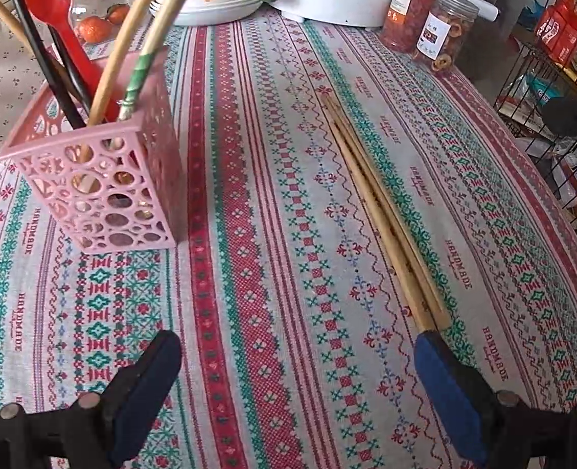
(1) Quick check: how far is point 461,268 from point 523,383?
[1] 5.8 centimetres
[2] 9.7 centimetres
Solution: 2
(2) ok so point 389,250 and point 427,47, which one is further away from the camera in this shot
[1] point 389,250
[2] point 427,47
Solution: 2
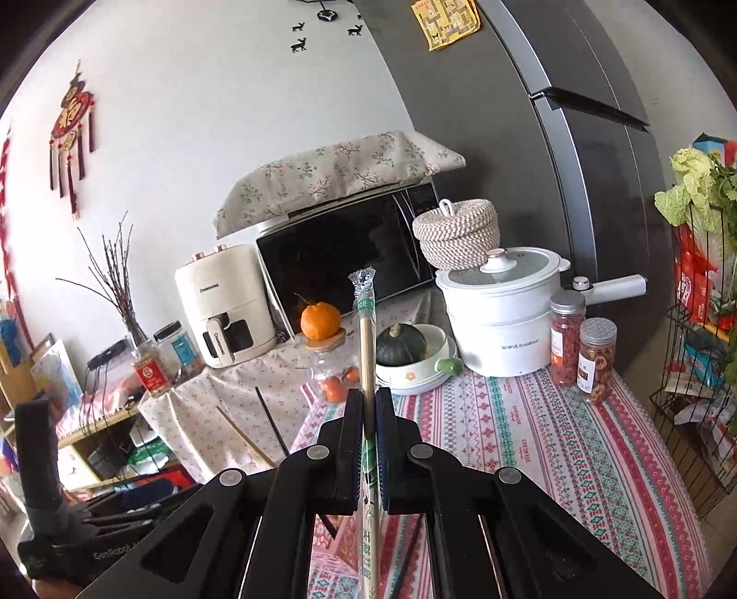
(3) Quick check: how far is point 488,517 from point 162,371?
[1] 25.4 centimetres
[2] 14.1 centimetres
[3] 45.6 centimetres
[4] 81.9 centimetres
Solution: 4
(4) ok so point 161,397 and point 488,517, which one is further away from the camera in this shot
[1] point 488,517
[2] point 161,397
Solution: 2
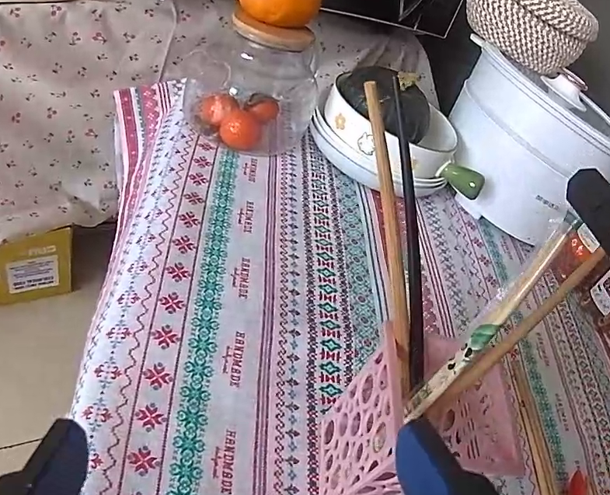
(5) Quick check: how far is point 177,237 from point 161,413?
[1] 26.2 centimetres
[2] 7.9 centimetres
[3] 14.4 centimetres
[4] 4.3 centimetres
Solution: 3
(6) ok so point 406,36 and point 430,249, which one is further away from the camera in this shot
[1] point 430,249
[2] point 406,36
Solution: 2
